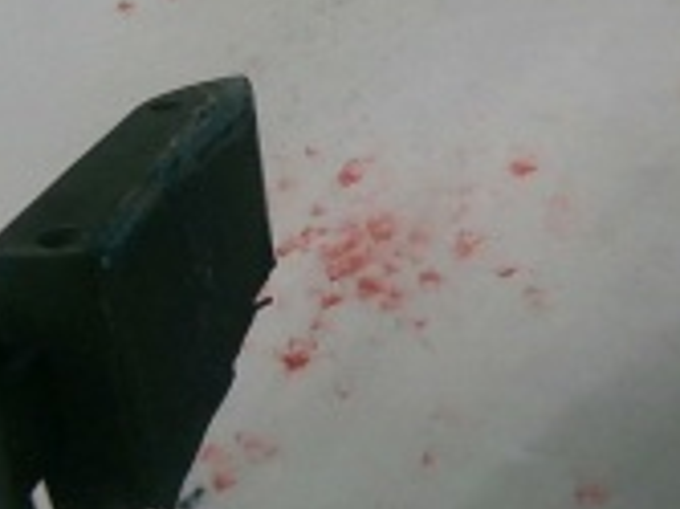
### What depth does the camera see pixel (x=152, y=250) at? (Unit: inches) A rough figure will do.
Around 3 inches.

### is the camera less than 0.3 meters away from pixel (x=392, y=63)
yes

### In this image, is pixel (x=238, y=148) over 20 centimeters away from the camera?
no

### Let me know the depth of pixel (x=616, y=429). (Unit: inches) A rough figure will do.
Around 5 inches.

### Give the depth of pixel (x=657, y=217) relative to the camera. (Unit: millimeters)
Depth: 139 millimeters.

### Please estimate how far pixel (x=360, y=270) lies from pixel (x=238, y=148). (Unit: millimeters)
They're about 51 millimeters apart.

